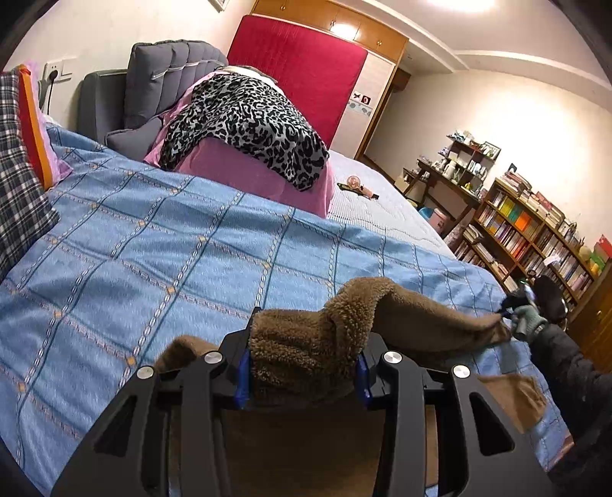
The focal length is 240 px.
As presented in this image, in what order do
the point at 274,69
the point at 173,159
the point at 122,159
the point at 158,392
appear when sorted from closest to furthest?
the point at 158,392, the point at 122,159, the point at 173,159, the point at 274,69

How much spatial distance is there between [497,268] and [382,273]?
2217 mm

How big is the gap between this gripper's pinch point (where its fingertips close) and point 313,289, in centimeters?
31.3

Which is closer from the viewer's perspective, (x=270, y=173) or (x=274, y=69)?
(x=270, y=173)

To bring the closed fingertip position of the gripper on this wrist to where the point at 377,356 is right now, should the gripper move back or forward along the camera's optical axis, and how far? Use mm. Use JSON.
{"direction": "back", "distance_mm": 49}

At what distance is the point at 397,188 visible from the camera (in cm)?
357.6

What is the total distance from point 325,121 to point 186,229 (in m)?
3.185

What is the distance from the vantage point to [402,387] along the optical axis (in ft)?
0.198

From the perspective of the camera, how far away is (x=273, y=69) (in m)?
2.475

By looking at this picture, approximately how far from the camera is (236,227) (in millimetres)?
463

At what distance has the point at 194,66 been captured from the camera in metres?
1.073

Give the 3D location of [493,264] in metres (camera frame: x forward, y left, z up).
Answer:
(1.879, -1.998, -0.131)

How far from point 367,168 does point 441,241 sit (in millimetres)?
1331

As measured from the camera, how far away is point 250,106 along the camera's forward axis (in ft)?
2.741

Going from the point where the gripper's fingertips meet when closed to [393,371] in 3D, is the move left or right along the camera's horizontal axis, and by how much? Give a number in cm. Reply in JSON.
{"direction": "right", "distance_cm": 3.1}

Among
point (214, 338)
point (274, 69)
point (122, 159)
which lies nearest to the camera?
point (214, 338)

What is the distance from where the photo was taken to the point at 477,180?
7.820 feet

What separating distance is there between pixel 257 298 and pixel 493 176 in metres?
3.191

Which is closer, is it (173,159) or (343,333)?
(343,333)

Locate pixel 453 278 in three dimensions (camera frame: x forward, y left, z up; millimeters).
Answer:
(653, -487, -87)

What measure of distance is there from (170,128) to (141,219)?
0.729 meters

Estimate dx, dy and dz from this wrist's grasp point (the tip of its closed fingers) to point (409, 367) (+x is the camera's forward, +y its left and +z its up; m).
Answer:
(-0.062, -0.037, -0.006)

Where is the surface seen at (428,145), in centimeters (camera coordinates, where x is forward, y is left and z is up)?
(336.3, -215.9, 184.5)

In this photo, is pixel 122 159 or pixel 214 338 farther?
pixel 122 159

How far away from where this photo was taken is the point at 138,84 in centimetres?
63.3

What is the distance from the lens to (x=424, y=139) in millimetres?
3470

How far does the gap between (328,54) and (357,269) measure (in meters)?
3.283
